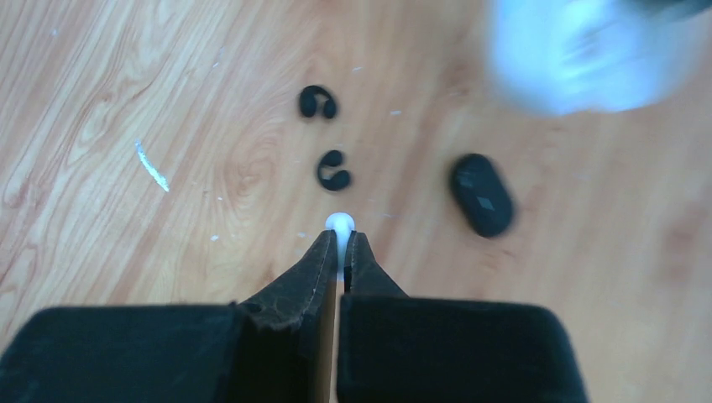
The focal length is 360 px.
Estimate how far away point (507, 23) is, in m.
0.106
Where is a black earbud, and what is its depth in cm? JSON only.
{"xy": [307, 96], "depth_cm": 23.1}
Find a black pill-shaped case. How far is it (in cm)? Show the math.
Location: (478, 188)
Endpoints: (461, 157), (503, 231)
Apparent size = sqrt((503 - 461)^2 + (231 - 157)^2) = 85 px
Actual size: about 6.3 cm
Depth = focal length * actual size / apparent size = 360 * 6.3 / 85 = 26.7 cm
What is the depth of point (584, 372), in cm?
32.5
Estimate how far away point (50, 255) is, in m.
0.204
